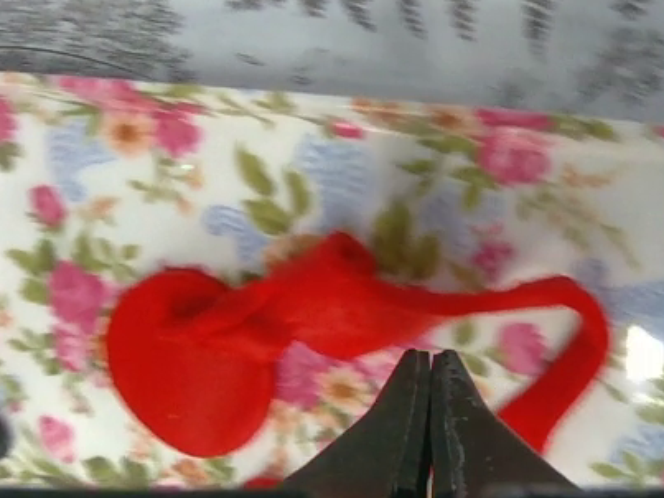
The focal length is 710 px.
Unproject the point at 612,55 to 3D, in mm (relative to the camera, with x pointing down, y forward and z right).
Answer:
(-46, 162, 66)

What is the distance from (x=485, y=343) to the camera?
0.193 metres

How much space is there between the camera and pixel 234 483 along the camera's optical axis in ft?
0.805

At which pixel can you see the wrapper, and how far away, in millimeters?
[182,360], 231 millimeters

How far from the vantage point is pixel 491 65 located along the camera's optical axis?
17.4 cm

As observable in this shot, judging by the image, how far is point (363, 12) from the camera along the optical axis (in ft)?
0.600

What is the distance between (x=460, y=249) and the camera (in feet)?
0.618

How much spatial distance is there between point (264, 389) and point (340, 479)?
0.144m

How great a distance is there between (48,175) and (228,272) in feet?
0.216

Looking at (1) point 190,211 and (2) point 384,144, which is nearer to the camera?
(2) point 384,144

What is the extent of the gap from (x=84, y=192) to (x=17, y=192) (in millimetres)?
26

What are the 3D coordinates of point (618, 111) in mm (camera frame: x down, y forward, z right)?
(-33, 165, 69)

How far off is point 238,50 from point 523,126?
8.0cm

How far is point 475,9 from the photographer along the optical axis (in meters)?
0.171

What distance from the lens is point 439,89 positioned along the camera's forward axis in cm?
18.1

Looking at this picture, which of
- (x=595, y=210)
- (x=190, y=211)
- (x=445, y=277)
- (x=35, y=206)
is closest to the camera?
(x=595, y=210)

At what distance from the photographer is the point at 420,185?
188mm

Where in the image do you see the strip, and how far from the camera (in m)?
(580, 357), 0.182 m

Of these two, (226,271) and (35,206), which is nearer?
(226,271)
